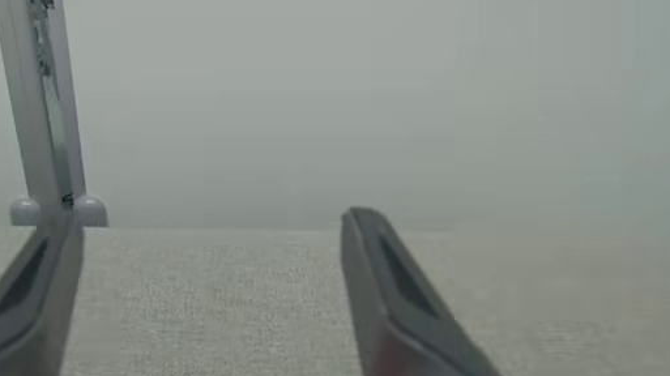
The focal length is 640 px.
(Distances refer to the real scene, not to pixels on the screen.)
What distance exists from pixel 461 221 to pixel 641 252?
0.286 meters

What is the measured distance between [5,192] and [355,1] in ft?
1.504

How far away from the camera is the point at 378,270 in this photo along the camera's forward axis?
9.1 cm

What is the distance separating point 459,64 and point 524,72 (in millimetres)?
66

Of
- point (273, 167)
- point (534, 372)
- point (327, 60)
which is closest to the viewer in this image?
point (534, 372)

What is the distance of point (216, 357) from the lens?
33.3cm

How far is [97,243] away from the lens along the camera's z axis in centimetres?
42.9

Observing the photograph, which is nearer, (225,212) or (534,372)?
(534,372)

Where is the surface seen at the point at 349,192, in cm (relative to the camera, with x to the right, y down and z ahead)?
(1.3, 0.6, 75.6)

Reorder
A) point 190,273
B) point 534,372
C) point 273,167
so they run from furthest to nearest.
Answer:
1. point 273,167
2. point 190,273
3. point 534,372

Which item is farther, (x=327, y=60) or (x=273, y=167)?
(x=273, y=167)

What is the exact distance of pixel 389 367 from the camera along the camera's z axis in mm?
85

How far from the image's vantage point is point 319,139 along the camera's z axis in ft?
2.375

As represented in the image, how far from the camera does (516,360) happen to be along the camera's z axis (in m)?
0.365

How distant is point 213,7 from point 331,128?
0.184 m

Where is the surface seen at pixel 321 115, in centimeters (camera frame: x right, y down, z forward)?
(-1.7, -7.9, 71.0)

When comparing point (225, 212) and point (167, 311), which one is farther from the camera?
point (225, 212)

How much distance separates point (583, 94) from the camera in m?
0.721

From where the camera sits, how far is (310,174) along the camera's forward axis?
0.744m

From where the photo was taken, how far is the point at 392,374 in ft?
0.276

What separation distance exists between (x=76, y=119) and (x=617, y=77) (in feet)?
1.884

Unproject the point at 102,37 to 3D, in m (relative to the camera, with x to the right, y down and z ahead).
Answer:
(-0.247, -0.161, 0.649)
